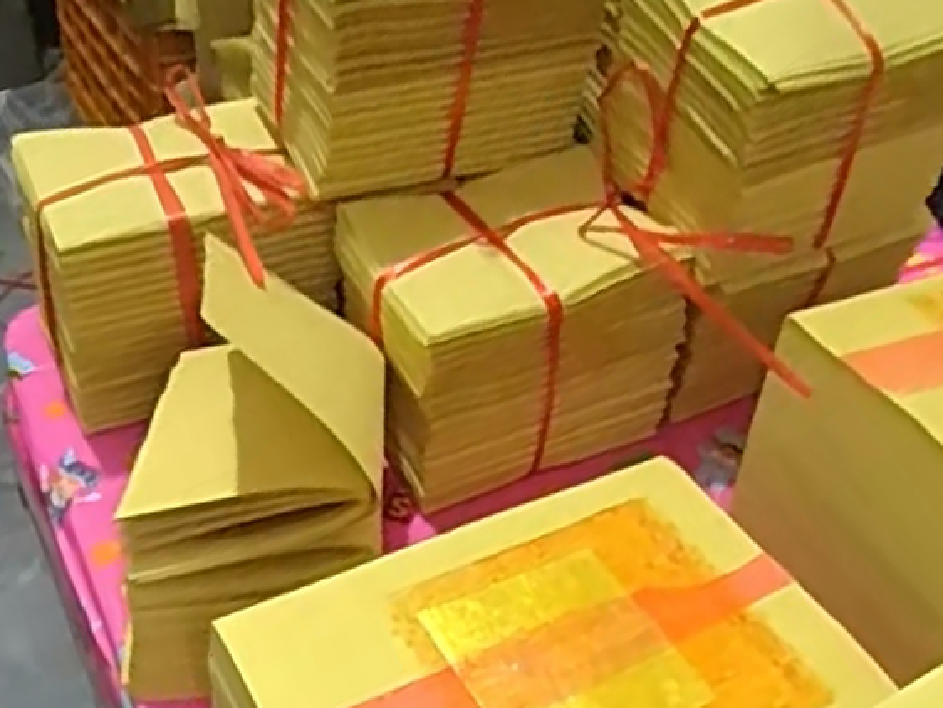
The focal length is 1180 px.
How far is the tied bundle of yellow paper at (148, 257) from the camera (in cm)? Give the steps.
Opposite edges: (85, 126), (146, 420)
Real span ≈ 18.0 cm
Span in the image = √((146 - 85)² + (420 - 126)²) = 300 px
Distance from the camera = focal length · real span / span in the image = 1180 · 18.0 / 300 = 70.8 cm
